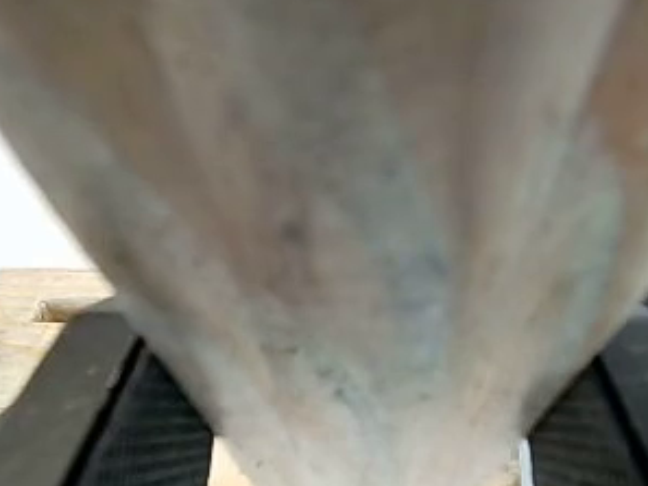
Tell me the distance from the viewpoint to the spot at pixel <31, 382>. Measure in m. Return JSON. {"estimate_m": 0.067}
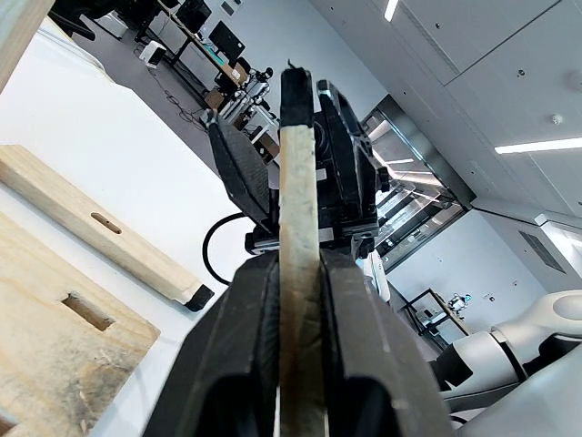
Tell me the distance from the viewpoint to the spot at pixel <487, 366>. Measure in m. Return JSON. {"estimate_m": 0.278}
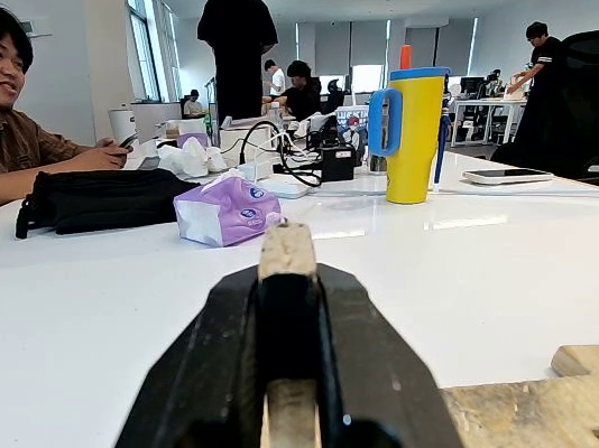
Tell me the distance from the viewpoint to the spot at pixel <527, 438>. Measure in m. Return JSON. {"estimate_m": 0.143}
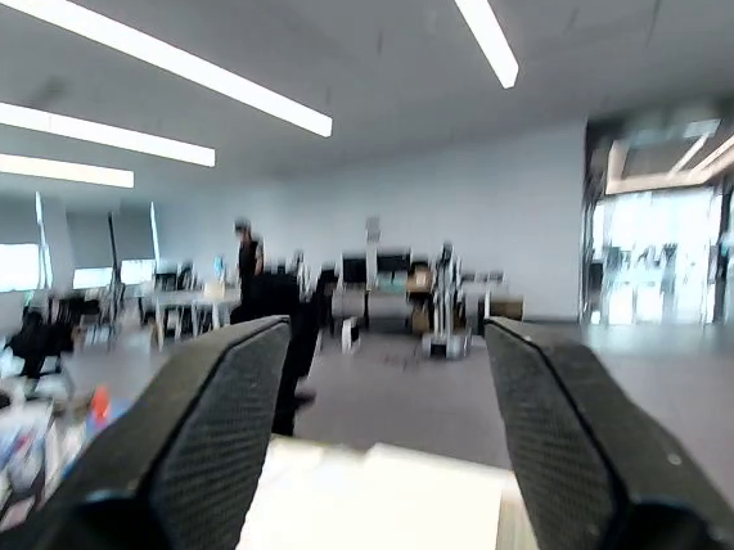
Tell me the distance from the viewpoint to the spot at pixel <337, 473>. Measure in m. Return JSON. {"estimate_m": 0.631}
